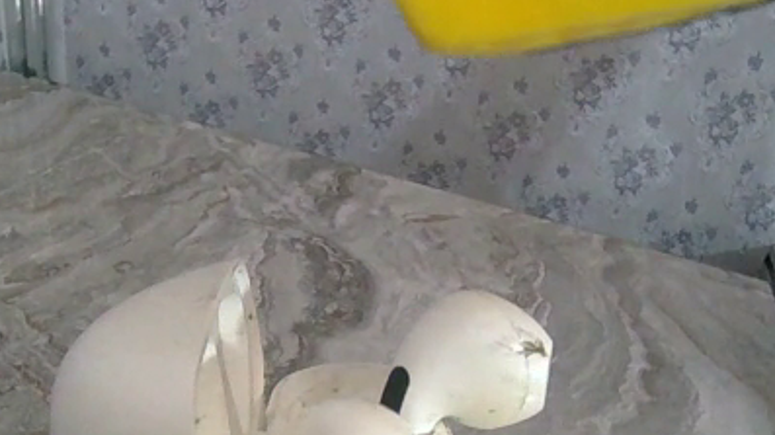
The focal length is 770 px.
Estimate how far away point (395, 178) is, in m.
0.649
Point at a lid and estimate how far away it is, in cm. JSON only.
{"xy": [157, 398], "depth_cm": 6.0}
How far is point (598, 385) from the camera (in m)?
0.462
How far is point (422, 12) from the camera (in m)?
0.097
